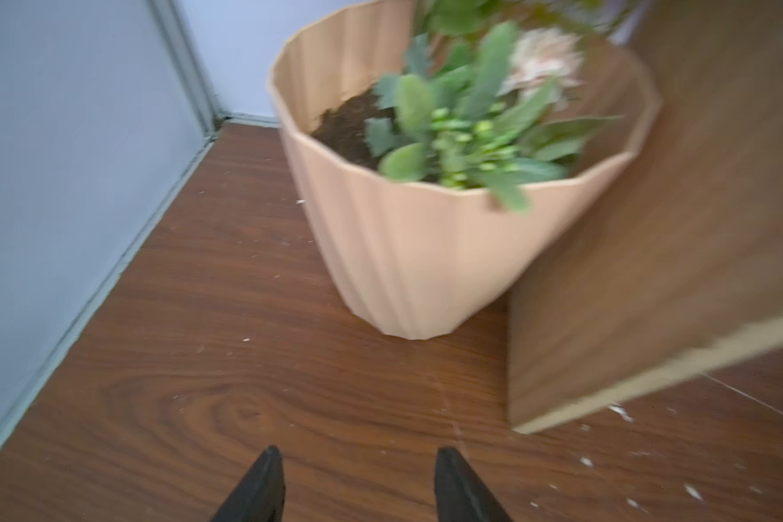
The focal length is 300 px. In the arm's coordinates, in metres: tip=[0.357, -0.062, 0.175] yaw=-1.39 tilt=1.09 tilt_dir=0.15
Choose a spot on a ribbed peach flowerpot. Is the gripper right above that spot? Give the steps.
Ribbed peach flowerpot: pixel (415, 251)
Where the gripper would land: (347, 486)
Gap right in the image ≈ 0.031 m
Gap up in the image ≈ 0.089 m
Image right, in the arm's axes = (cos(yaw), sin(yaw)) = (cos(-1.39), sin(-1.39)) = (0.180, -0.984)
Image up, in the arm's axes = (-sin(yaw), cos(yaw)) = (0.984, 0.180)
Move = gap right * image right + gap up * image up = 0.031 * (0.180, -0.984) + 0.089 * (0.984, 0.180) = (0.093, -0.014) m
Target = tip + move = (0.357, -0.062) + (0.093, -0.014) = (0.450, -0.076) m
Distance to move = sqrt(0.093^2 + (-0.014)^2) = 0.094 m
Lined up (within 0.02 m)? 0.094 >= 0.02, so no
